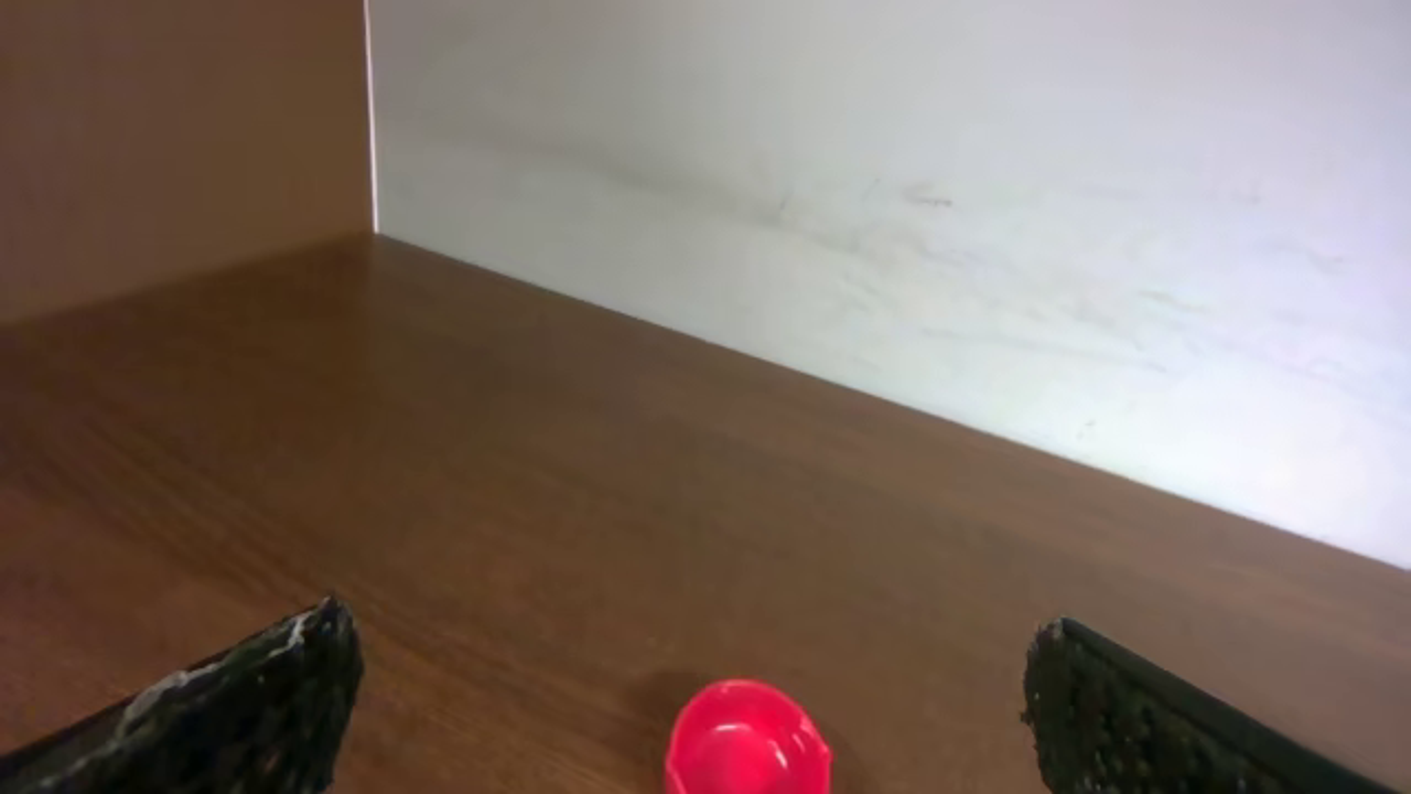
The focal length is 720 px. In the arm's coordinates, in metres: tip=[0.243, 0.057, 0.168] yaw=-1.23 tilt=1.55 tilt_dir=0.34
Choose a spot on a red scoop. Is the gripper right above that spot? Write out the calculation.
Red scoop: pixel (746, 748)
Where the gripper would land: below the picture
Error right in the picture ~ 0.050 m
Error up in the picture ~ 0.117 m
Picture right, in the arm's axes = (cos(yaw), sin(yaw)) = (cos(-1.23), sin(-1.23)) = (0.334, -0.942)
Picture up, in the arm's axes = (-sin(yaw), cos(yaw)) = (0.942, 0.334)
Move = error right * picture right + error up * picture up = 0.050 * (0.334, -0.942) + 0.117 * (0.942, 0.334) = (0.127, -0.008) m
Target = tip + move = (0.243, 0.057) + (0.127, -0.008) = (0.370, 0.049) m
Length of the move = sqrt(0.127**2 + (-0.008)**2) = 0.127 m
Lined up (within 0.02 m)? 0.127 >= 0.02, so no
